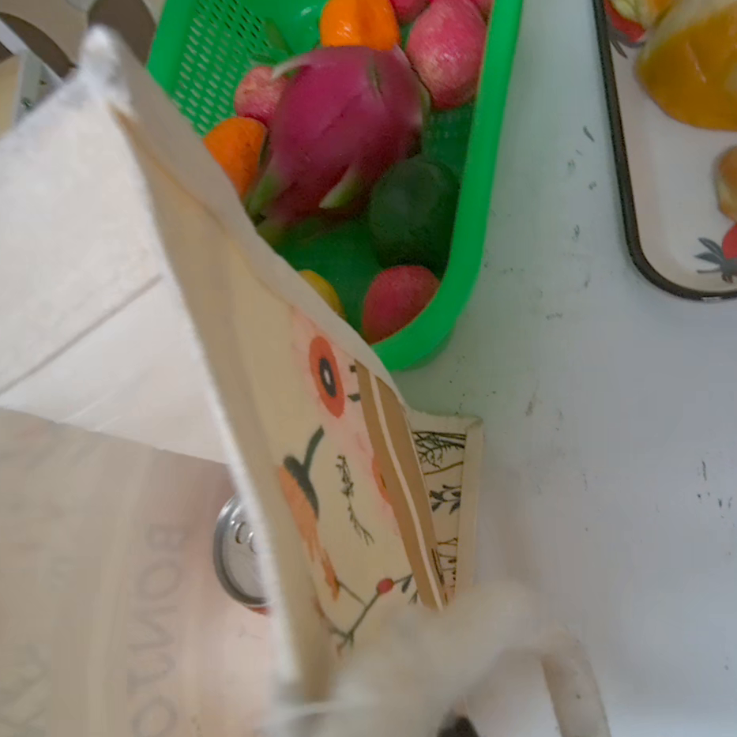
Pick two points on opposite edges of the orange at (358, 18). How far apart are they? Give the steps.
Physical size ≈ 5.4 cm
Endpoints: (321, 18), (396, 18)
Size in the image = 396 - 321 = 75 px
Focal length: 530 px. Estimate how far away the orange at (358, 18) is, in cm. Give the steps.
Depth = focal length × physical size / size in the image = 530 × 5.4 / 75 = 38.2 cm
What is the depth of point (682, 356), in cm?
30.0
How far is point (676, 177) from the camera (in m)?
0.319
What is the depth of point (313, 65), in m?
0.329
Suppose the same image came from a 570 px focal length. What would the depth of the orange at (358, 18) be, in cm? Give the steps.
Depth = focal length × physical size / size in the image = 570 × 5.4 / 75 = 41.0 cm
